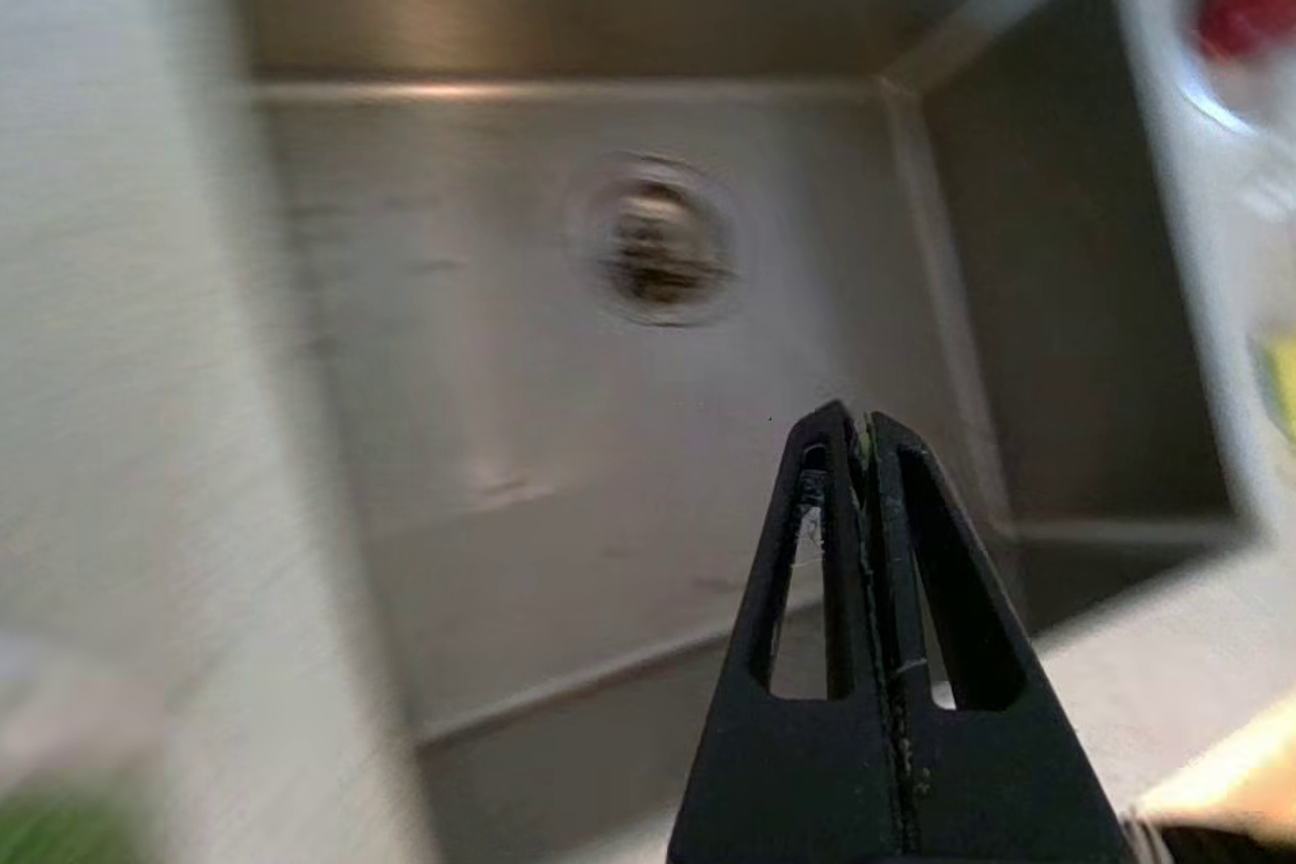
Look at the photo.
width of the drain seen at column 659, row 242: 10 cm.
